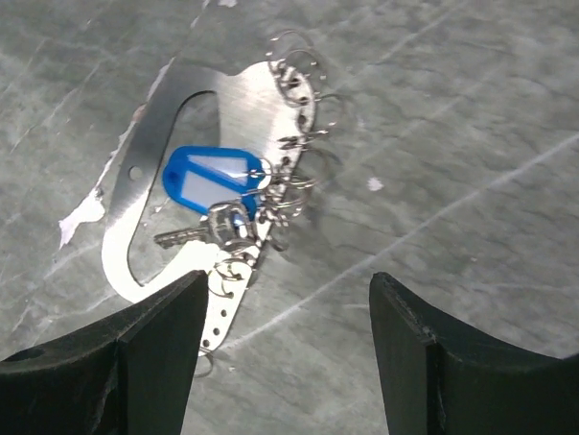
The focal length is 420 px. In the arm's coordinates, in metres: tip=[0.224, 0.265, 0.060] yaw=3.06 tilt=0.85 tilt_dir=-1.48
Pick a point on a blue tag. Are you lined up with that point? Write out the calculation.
Blue tag: pixel (205, 175)
Spot straight below the gripper: (313, 264)
Offset right in the image: about -0.051 m
Offset up in the image: about 0.042 m
Image right, in the arm's axes = (cos(yaw), sin(yaw)) = (cos(3.06), sin(3.06)) = (-0.997, 0.082)
Image up, in the arm's axes = (-sin(yaw), cos(yaw)) = (-0.082, -0.997)
Move = offset right * image right + offset up * image up = -0.051 * (-0.997, 0.082) + 0.042 * (-0.082, -0.997) = (0.047, -0.046) m
Goal = tip + move = (0.224, 0.265) + (0.047, -0.046) = (0.271, 0.219) m
Length of the move = sqrt(0.047^2 + (-0.046)^2) = 0.066 m
Lined up (within 0.02 m)? 0.066 >= 0.02, so no
